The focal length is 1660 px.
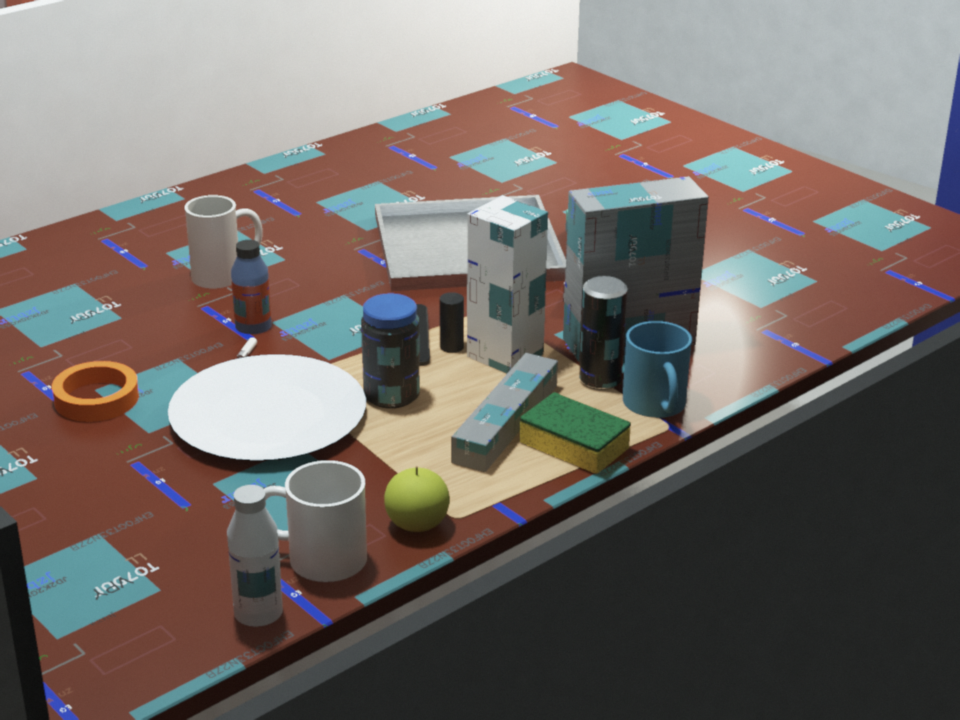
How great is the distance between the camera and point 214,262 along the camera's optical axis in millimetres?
2234

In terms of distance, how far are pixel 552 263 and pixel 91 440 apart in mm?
716

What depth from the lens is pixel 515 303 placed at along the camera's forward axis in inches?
79.22

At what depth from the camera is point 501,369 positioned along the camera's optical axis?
2065 millimetres

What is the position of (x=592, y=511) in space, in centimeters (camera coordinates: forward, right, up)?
(324.7, 22.1, -29.7)

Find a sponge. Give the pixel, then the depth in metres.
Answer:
(575,432), 1.884 metres

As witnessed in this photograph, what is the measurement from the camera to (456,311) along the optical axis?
207.6 centimetres

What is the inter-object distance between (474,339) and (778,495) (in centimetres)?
56.5

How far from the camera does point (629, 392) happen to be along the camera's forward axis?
6.505 feet

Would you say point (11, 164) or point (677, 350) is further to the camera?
point (11, 164)

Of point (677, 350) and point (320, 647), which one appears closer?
point (320, 647)

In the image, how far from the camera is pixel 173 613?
65.38 inches

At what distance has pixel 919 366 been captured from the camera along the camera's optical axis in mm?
1711

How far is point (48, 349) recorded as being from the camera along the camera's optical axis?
210.9 centimetres

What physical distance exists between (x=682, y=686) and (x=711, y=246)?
0.888 m

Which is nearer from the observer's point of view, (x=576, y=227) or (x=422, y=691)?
(x=422, y=691)

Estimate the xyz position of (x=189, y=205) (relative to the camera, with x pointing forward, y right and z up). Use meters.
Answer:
(2.237, -0.393, 0.209)

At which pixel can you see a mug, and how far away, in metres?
(214, 238), 2.216 metres

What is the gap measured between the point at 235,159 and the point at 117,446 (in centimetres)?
79.6
